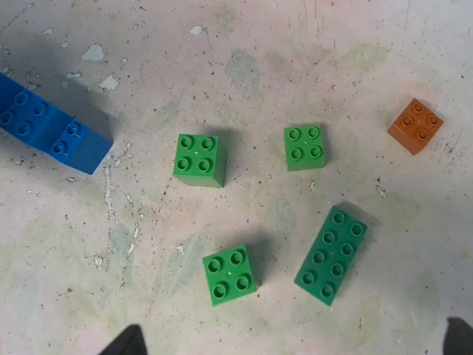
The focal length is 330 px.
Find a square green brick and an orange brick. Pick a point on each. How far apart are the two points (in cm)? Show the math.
Square green brick: pixel (228, 267), depth ≈ 23.6 cm
Orange brick: pixel (415, 127), depth ≈ 28.1 cm
Gap in the image plane ≈ 17.7 cm
Depth gap = 28.1 - 23.6 = 4.5 cm
Distance = sqrt(gap in the image plane^2 + depth gap^2) = sqrt(17.7^2 + 4.5^2) = 18.3 cm
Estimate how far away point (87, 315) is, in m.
0.262
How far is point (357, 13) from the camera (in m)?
0.336
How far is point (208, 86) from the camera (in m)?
0.315
